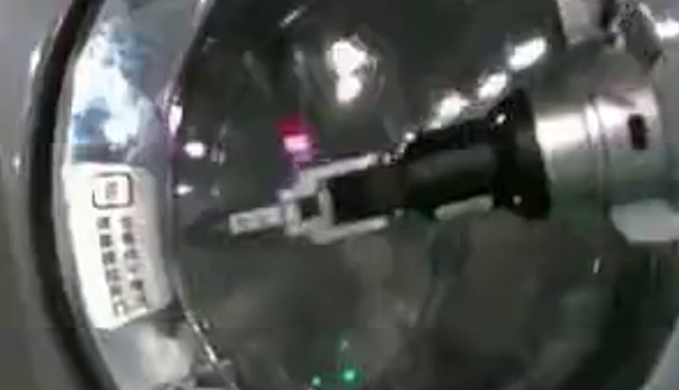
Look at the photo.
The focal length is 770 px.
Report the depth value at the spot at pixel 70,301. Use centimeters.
I'd say 51.2 centimeters.
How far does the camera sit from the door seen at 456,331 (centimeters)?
Looks like 61.7 centimeters.
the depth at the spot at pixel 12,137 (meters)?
I'd say 0.499 meters.
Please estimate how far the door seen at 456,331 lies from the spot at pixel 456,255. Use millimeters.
Just about 62 millimeters.
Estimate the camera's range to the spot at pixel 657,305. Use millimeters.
Looks like 609 millimeters.
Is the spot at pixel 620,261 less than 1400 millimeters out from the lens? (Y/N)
Y
